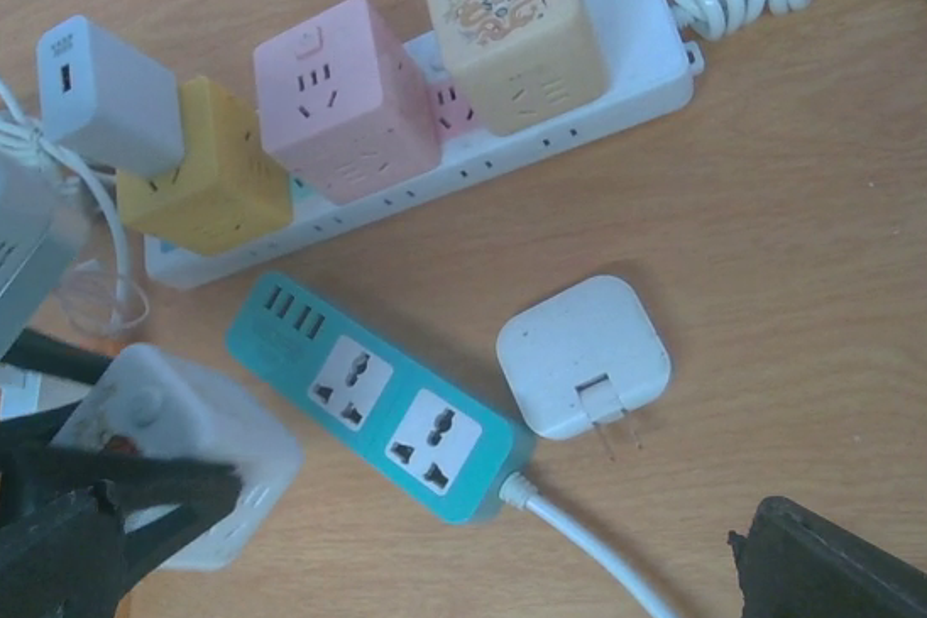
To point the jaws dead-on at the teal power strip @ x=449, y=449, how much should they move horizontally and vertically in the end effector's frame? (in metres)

Right 0.007 m and down 0.106 m

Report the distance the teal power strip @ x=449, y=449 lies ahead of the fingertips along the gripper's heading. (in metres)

Approximately 0.150 m

